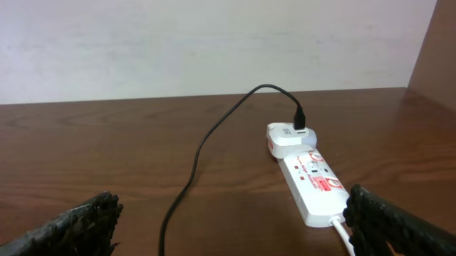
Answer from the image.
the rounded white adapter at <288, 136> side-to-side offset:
3.7 in right
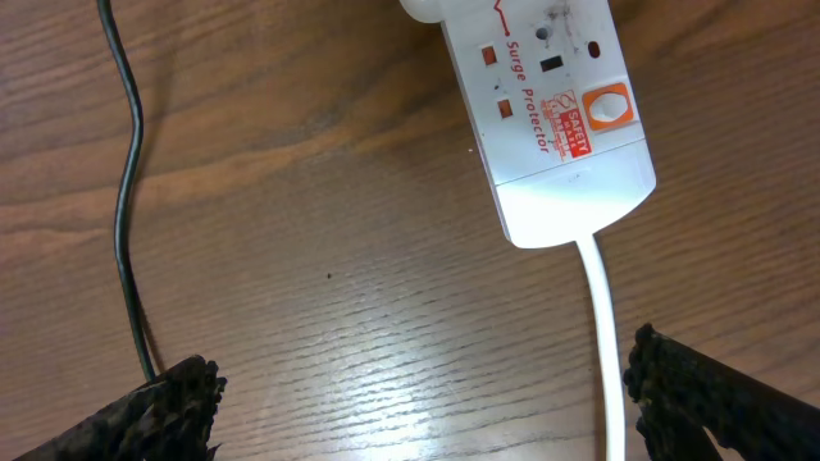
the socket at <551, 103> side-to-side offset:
2.3 in right
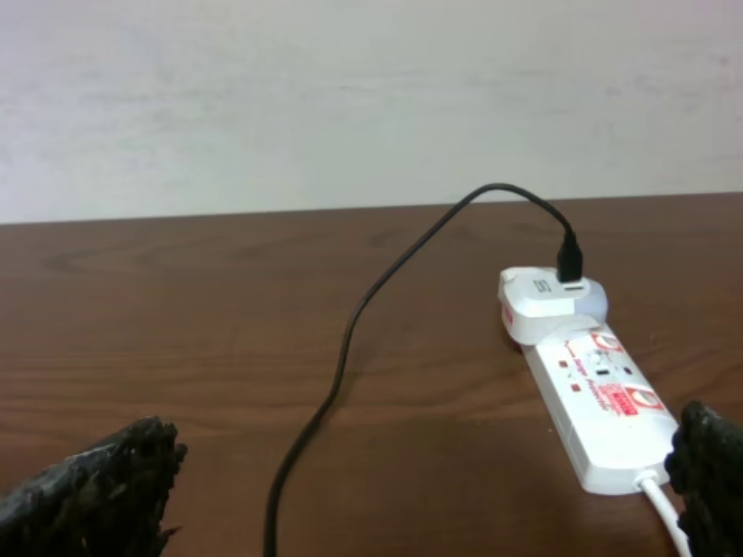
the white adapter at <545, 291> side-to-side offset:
3.7 in right
